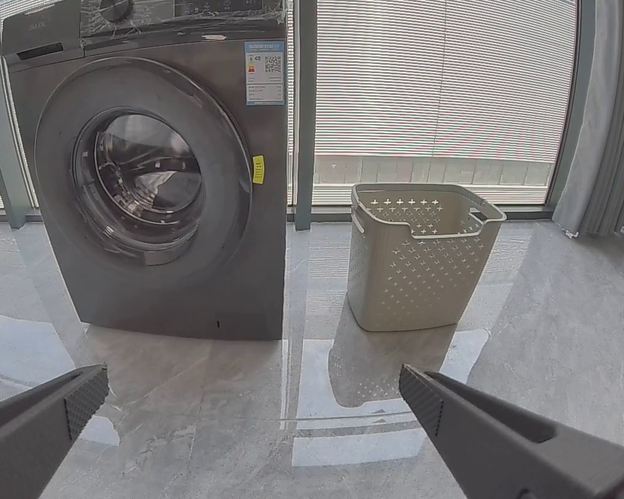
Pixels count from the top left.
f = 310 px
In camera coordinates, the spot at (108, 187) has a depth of 57.9 cm.
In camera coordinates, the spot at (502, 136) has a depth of 139.8 cm.
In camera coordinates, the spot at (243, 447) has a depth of 58.0 cm.
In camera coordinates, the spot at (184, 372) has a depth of 71.5 cm.
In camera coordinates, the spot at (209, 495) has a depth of 48.6 cm.
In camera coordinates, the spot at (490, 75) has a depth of 122.3 cm.
